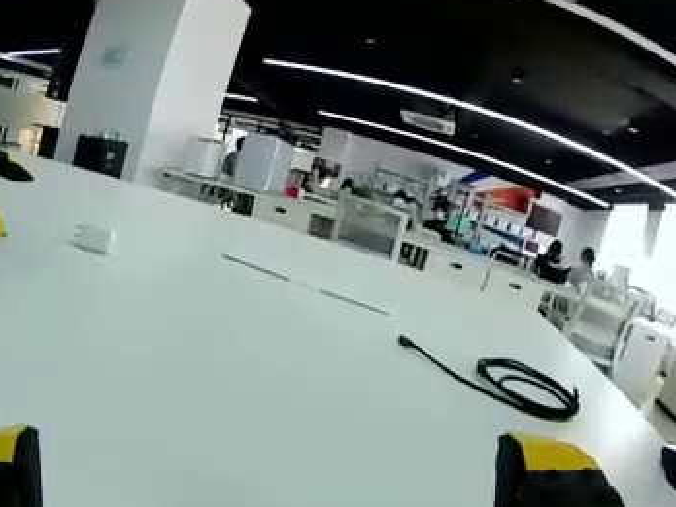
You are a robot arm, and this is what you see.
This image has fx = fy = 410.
[INFO] distance from camera to the spot at pixel (502,127): 5.5 metres
[INFO] nearer the camera, the spot at pixel (138,84) or the spot at pixel (504,385): the spot at pixel (504,385)
[INFO] distance from camera to the spot at pixel (542,109): 4.4 metres
